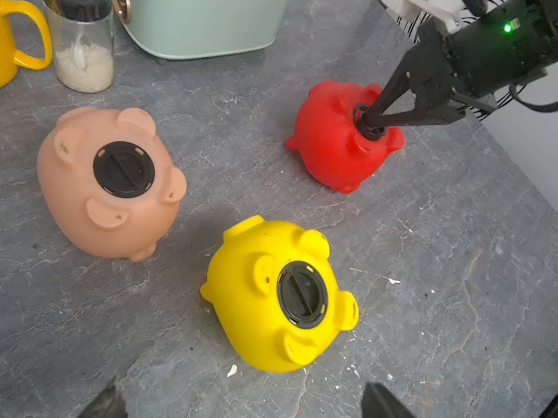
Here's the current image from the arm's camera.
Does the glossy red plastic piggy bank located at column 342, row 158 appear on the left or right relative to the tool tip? right
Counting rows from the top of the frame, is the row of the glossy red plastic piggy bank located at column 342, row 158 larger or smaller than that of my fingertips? smaller
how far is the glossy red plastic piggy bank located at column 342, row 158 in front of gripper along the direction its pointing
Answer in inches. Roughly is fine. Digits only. 11
